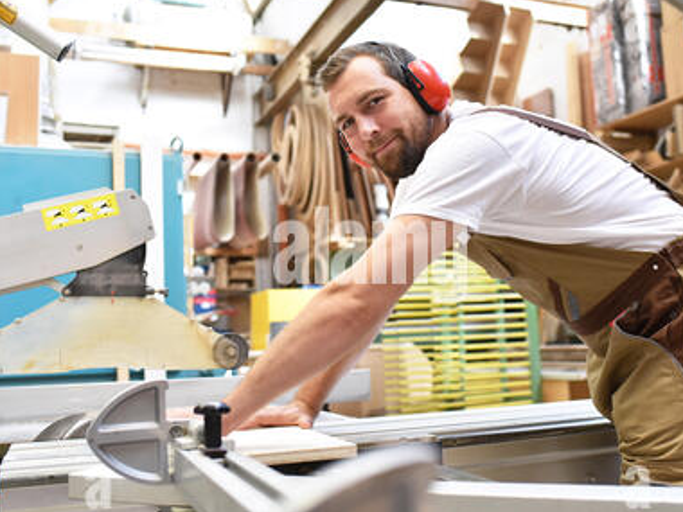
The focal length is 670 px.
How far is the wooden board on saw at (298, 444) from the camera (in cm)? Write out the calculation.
Edge pixels: (232, 448), (354, 443)
Physical size ≈ 20.3 cm
Size in pixels = √((354 − 232)² + (448 − 443)²) = 122 px
Distance = focal length × physical size / size in pixels = 670 × 20.3 / 122 = 111.5 cm
